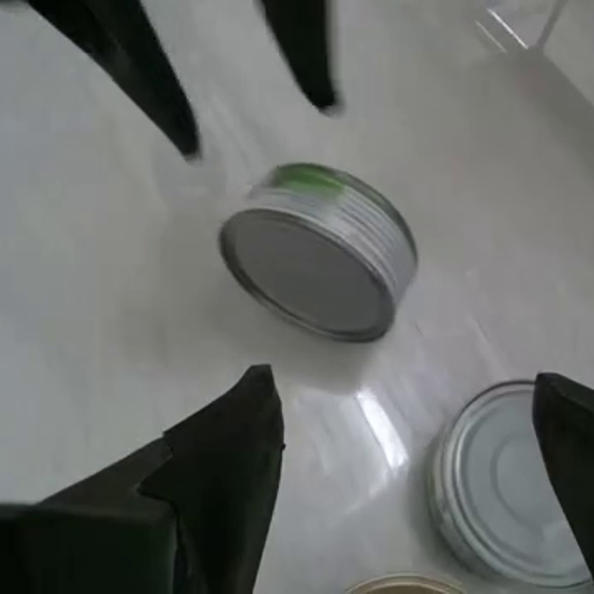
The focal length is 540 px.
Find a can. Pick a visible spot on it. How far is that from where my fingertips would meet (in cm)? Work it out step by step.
Where the fingertips would meet: pixel (418, 391), depth ≈ 10.9 cm
Can: pixel (315, 246), depth ≈ 21.2 cm
Forward = object depth − fingertip depth = 21.2 − 10.9 = 10.3 cm
Right of the fingertips ≈ -3.0 cm
Down from the fingertips ≈ -4.0 cm
Total distance = √(forward² + right² + down²) = √(10.3² + (-3.0)² + (-4.0)²) = 11.4 cm
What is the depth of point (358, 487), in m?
0.247
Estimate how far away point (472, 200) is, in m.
0.340
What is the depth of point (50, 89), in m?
0.325
